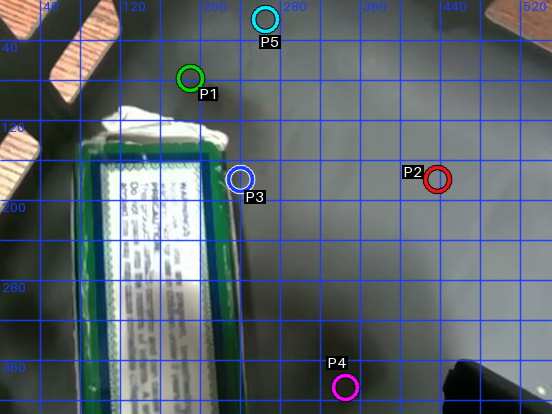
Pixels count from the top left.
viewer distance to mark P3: 4.3 in
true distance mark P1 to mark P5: 0.9 in
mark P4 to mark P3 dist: 2.1 in
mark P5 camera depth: 4.4 in
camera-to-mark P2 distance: 4.6 in
